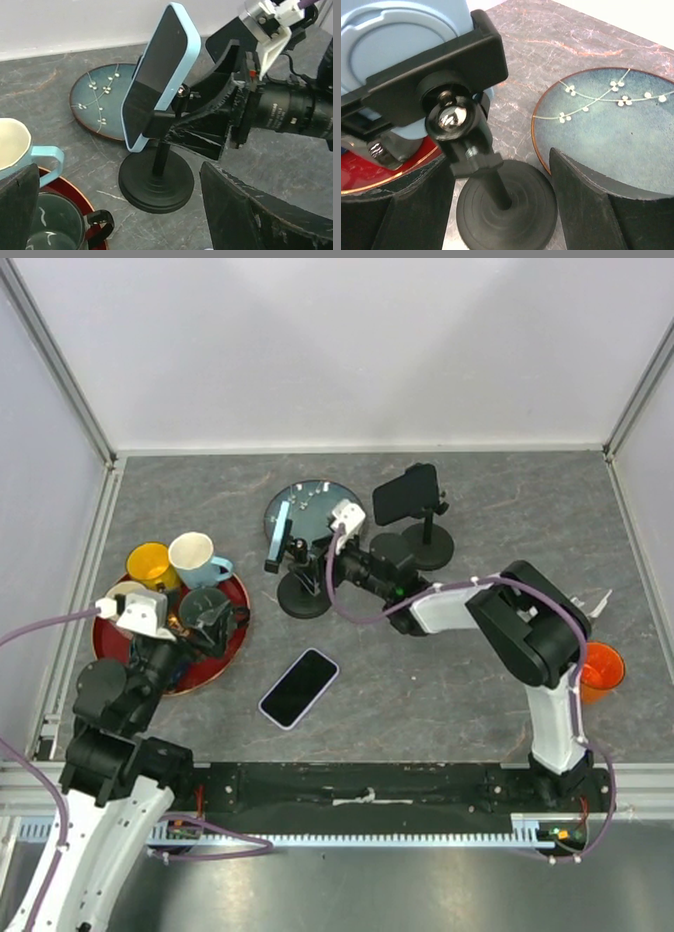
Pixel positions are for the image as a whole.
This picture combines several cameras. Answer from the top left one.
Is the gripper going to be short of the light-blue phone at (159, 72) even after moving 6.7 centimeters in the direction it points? Yes.
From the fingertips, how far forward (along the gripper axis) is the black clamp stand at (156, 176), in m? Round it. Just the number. 0.15
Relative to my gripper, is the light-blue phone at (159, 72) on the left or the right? right
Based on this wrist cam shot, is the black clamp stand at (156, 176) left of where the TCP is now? No.
